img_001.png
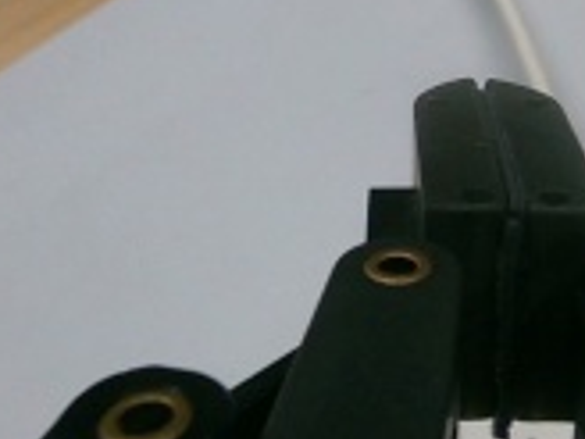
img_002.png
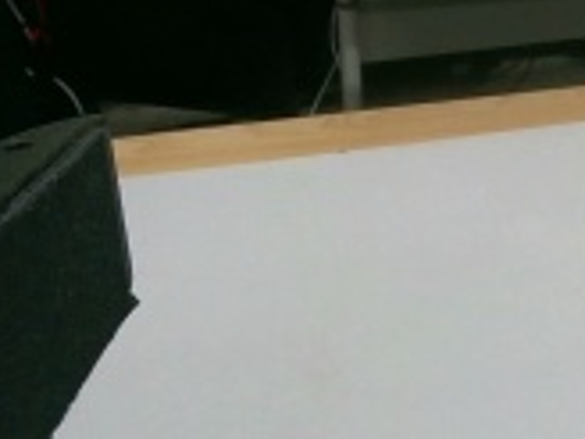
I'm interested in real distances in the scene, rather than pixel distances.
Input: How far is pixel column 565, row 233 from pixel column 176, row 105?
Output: The straight-line distance between pixel column 565, row 233 and pixel column 176, row 105 is 193.4 centimetres.
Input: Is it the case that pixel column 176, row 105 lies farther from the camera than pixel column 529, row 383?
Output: Yep.
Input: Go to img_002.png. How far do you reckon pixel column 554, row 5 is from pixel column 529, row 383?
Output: From pixel column 554, row 5 to pixel column 529, row 383 it is 175.2 centimetres.
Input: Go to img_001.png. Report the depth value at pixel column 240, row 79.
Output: Pixel column 240, row 79 lies at roughly 31.7 centimetres from the camera.
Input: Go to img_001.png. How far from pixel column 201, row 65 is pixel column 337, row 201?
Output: distance from pixel column 337, row 201 to pixel column 201, row 65 is roughly 9.9 centimetres
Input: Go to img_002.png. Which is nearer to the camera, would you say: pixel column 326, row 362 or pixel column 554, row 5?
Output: Between pixel column 554, row 5 and pixel column 326, row 362, the nearer to the camera turns out to be pixel column 326, row 362.
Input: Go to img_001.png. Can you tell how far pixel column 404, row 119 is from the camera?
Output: The photo places pixel column 404, row 119 at a depth of 27.9 centimetres.
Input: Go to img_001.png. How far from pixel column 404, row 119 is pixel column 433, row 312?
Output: In the real scene, pixel column 433, row 312 and pixel column 404, row 119 are separated by 21.6 centimetres, point to point.
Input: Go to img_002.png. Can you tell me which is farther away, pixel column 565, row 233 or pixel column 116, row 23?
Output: Seen from the camera, of pixel column 565, row 233 and pixel column 116, row 23 the further one is pixel column 116, row 23.
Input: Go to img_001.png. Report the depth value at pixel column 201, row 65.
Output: The photo places pixel column 201, row 65 at a depth of 32.9 centimetres.
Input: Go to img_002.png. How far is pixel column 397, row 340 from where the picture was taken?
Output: Along the camera's viewing axis, pixel column 397, row 340 is 30.1 centimetres out.
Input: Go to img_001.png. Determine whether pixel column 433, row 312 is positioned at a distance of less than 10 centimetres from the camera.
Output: Yep.
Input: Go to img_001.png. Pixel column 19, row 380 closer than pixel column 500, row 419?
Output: Nope.
